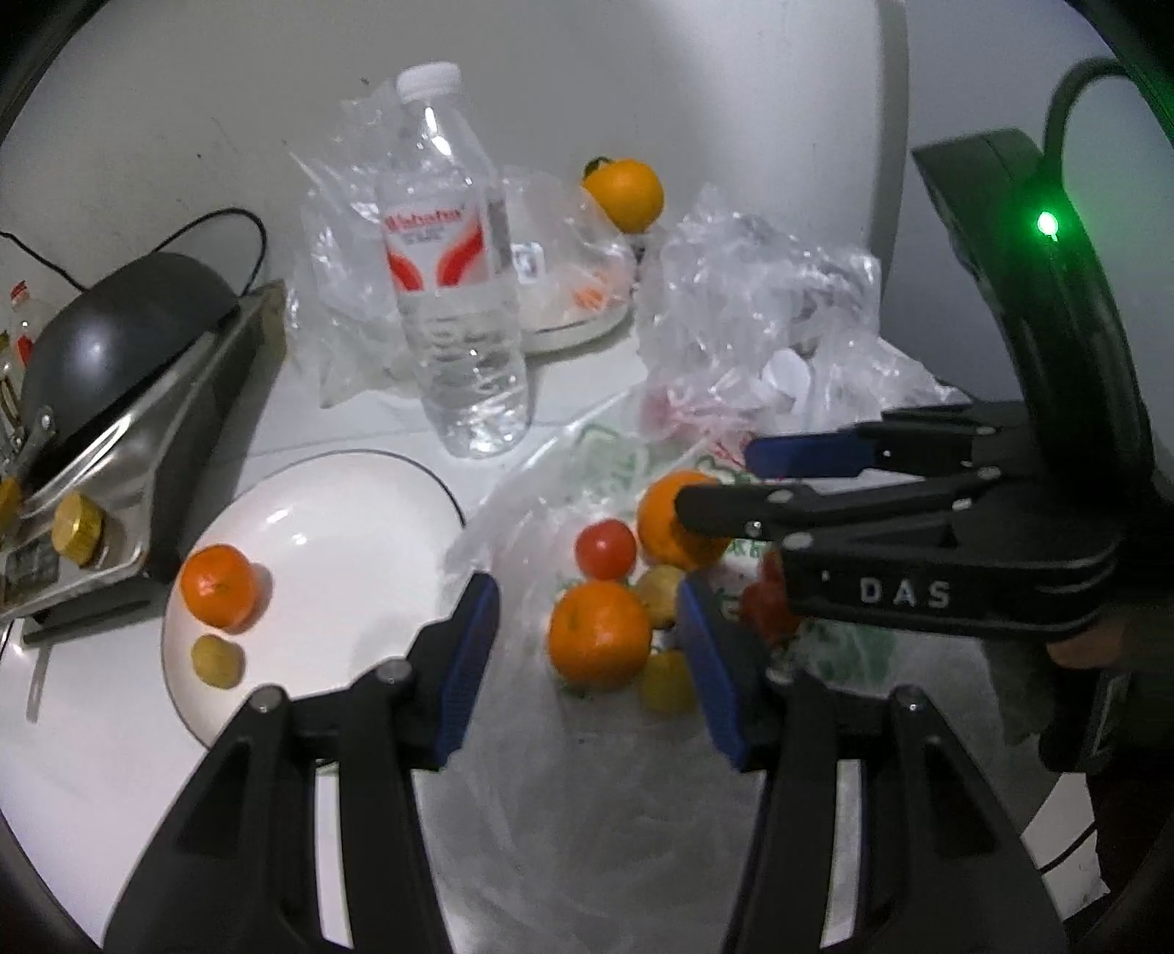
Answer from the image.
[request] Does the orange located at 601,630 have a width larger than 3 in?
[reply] No
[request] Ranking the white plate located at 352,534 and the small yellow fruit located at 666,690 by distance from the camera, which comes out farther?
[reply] white plate
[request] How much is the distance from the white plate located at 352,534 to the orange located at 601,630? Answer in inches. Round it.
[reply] 6
